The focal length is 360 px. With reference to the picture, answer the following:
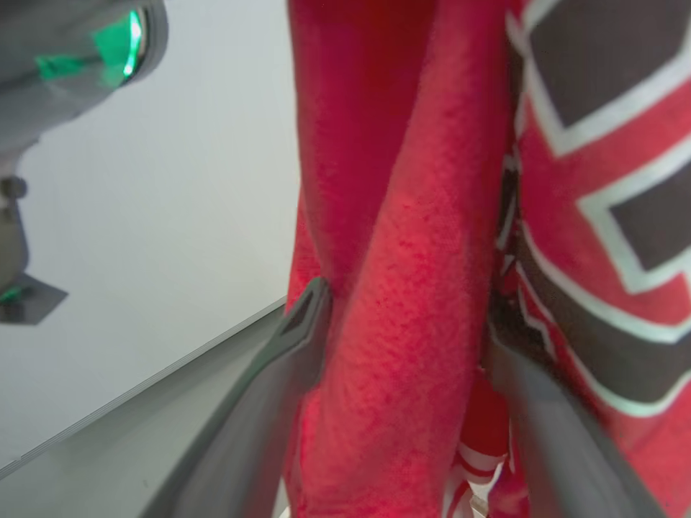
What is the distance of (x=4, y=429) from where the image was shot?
460mm

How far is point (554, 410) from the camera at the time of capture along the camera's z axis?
0.063 metres

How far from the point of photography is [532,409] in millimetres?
66

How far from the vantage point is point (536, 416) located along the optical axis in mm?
65

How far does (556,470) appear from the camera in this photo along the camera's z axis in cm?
5.6

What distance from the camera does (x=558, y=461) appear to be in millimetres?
57

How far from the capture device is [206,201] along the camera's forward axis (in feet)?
1.746

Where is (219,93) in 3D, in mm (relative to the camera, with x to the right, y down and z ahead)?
(-170, -226, 498)

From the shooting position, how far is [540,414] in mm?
65

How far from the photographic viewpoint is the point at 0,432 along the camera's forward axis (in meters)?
0.461
